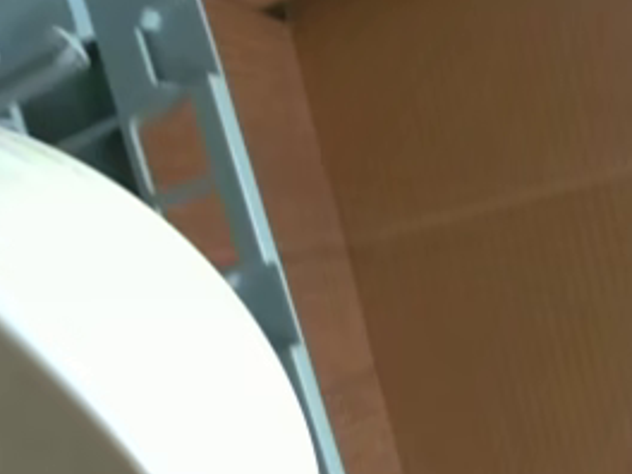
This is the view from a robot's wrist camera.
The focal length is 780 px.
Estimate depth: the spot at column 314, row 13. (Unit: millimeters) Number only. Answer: 543
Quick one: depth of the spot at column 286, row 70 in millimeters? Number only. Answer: 524
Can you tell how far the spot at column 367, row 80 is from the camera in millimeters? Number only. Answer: 529
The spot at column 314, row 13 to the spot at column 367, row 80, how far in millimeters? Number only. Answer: 61
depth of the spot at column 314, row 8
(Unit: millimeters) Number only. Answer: 543
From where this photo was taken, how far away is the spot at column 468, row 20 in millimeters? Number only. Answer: 497
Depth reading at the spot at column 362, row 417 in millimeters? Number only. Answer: 493
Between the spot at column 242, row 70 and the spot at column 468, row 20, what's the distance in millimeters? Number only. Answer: 146
